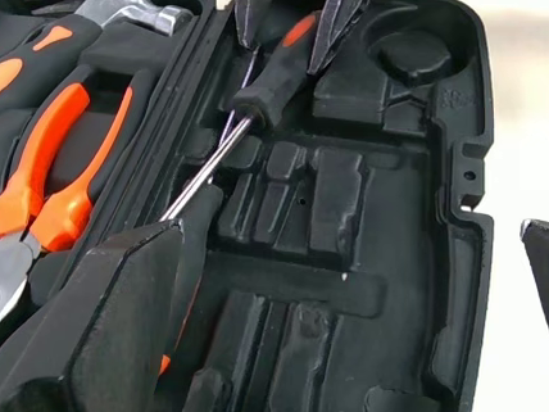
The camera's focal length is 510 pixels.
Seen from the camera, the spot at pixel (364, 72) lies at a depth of 25 centimeters.
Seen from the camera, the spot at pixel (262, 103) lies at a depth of 23 centimeters.
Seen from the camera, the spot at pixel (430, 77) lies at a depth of 25 centimeters.
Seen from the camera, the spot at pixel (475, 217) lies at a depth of 19 centimeters.
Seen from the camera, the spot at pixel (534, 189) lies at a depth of 23 centimeters.
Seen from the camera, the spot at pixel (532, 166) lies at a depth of 24 centimeters.
